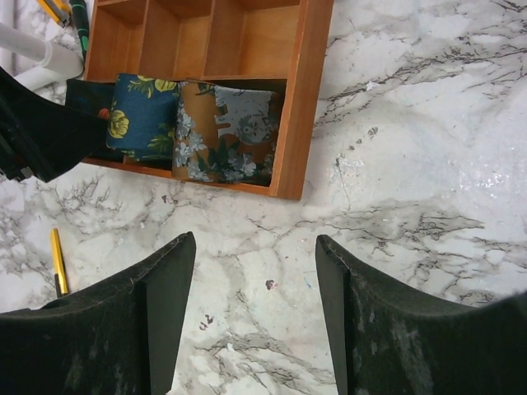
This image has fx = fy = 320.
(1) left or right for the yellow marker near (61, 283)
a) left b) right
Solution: a
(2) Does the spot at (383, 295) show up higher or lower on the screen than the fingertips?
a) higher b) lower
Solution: b
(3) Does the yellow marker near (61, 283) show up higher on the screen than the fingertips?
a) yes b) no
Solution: b
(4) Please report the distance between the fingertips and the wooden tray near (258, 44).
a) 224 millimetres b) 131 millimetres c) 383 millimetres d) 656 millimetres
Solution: a
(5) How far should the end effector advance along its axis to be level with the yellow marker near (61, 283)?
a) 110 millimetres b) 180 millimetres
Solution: a
